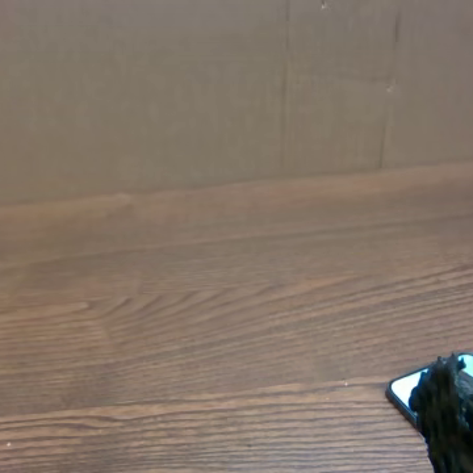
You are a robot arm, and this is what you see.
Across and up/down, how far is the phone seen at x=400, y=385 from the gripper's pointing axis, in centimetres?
It's 14.4 cm to the right and 14.3 cm down in the gripper's frame.
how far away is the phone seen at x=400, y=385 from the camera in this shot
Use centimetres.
Roughly 28.6 cm.
